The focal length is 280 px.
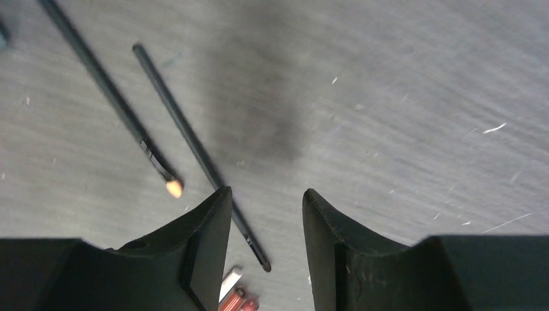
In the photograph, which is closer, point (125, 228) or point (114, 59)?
point (114, 59)

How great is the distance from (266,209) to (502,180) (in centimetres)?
16.0

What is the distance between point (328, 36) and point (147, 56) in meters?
0.092

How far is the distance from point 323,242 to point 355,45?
0.347 ft

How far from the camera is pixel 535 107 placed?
0.165 meters

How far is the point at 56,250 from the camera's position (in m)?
0.033

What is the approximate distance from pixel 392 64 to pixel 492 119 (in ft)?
0.247

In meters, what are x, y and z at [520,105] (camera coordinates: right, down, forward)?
(0.148, -0.032, 0.164)

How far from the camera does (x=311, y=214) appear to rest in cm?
11.2

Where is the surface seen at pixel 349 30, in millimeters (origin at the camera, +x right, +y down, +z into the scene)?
(40, -65, 141)

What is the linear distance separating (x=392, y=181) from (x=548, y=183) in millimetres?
112

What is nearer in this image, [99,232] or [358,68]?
[358,68]

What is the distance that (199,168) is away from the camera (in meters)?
0.169

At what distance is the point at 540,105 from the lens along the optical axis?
0.165 m

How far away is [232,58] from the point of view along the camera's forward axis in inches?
5.65

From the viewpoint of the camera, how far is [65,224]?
18.1 centimetres

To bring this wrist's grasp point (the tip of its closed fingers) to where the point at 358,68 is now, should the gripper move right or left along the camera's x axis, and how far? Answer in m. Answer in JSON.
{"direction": "right", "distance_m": 0.050}

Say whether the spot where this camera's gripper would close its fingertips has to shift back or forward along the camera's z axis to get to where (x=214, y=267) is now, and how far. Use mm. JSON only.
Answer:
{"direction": "back", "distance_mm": 47}

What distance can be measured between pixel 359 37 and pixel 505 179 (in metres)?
0.143

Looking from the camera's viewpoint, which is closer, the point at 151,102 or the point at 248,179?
the point at 151,102

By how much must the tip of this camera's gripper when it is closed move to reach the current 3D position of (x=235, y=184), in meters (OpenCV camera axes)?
(-0.019, -0.002, 0.026)

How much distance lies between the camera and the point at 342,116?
161 mm

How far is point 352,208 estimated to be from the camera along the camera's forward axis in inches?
7.46

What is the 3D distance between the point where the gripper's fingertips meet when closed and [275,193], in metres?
0.032

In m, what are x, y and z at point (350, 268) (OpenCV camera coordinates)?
(0.017, 0.023, 0.059)
